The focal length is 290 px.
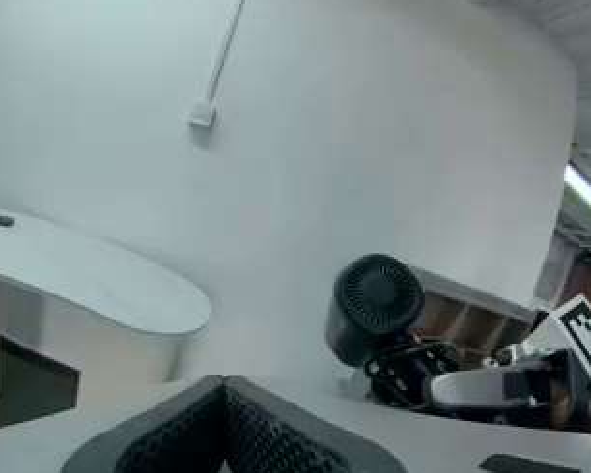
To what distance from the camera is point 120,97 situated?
3.027 ft

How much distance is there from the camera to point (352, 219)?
1.22 meters

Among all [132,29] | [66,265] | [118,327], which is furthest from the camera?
[132,29]

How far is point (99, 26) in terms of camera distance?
843mm

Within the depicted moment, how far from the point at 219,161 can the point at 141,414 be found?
107.3cm

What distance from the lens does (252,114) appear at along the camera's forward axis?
41.61 inches

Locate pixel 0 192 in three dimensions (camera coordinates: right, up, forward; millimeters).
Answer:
(-1248, 201, 840)

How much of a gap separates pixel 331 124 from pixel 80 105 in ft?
3.31

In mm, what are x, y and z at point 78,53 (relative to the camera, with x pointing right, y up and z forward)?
(-830, 768, 841)

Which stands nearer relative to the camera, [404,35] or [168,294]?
[168,294]

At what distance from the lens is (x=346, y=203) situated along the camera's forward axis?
1201mm

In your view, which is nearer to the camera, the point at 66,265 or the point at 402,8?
the point at 66,265

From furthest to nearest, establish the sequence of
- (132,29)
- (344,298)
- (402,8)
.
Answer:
(402,8) → (132,29) → (344,298)

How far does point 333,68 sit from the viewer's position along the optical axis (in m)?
1.10

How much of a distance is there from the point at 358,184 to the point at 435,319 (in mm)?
724

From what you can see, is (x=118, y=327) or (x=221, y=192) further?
(x=221, y=192)

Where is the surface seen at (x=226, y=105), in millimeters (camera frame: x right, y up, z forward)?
(-242, 503, 1029)

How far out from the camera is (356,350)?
9.83 inches

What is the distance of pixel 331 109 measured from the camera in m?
1.12

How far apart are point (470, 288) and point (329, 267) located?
734mm

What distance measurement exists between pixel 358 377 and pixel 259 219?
838 mm

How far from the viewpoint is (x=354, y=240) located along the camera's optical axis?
123.5 centimetres

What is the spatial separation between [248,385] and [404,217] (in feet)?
4.19
